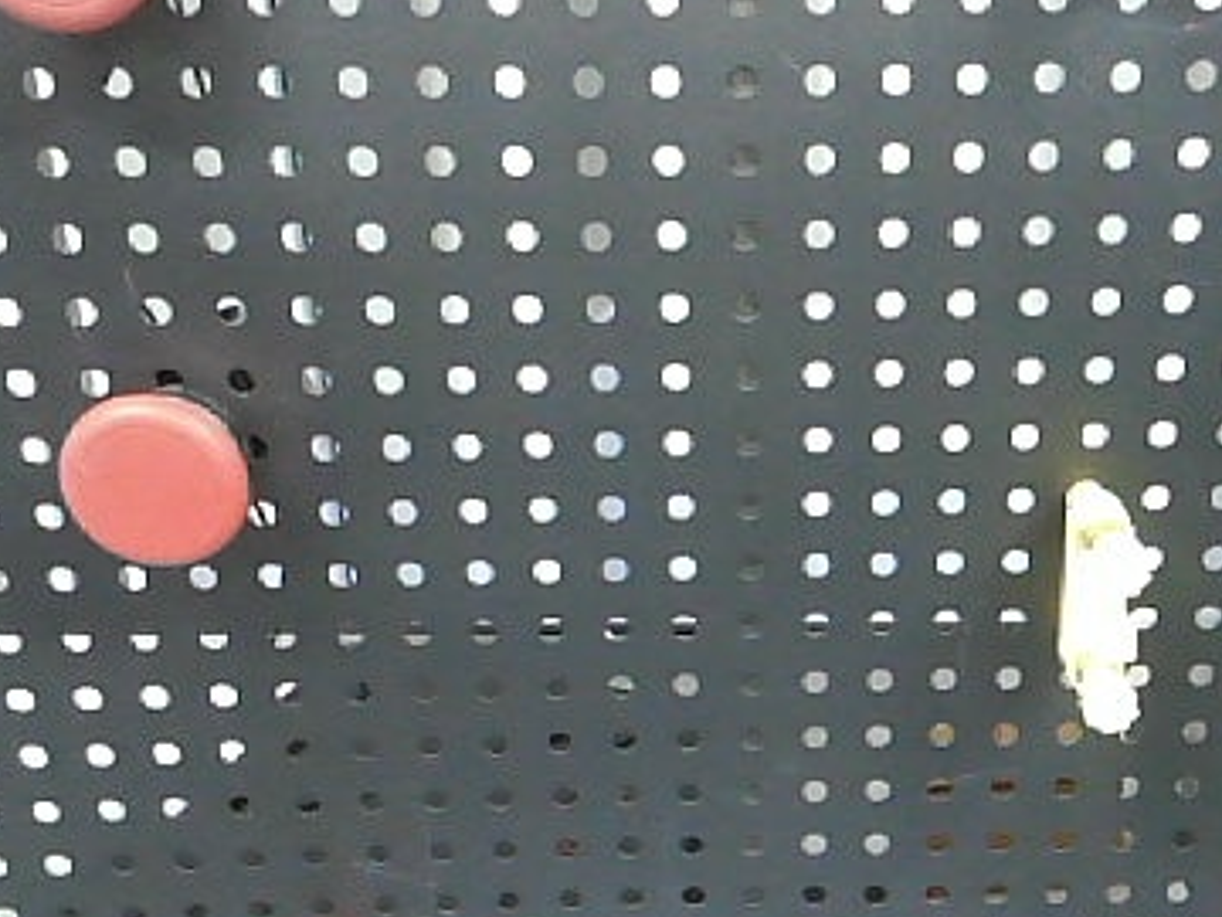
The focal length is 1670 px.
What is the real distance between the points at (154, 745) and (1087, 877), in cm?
23.6
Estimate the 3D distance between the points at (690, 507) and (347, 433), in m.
0.078
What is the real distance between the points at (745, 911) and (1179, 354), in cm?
17.9
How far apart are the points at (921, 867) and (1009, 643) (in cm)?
6.7
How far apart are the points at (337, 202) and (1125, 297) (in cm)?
17.0
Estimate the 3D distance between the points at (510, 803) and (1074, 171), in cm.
20.2
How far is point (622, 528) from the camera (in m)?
0.387
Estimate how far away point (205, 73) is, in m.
0.341
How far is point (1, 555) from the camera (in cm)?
38.7
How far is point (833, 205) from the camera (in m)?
0.355
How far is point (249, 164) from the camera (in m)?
0.348
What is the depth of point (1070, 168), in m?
0.353
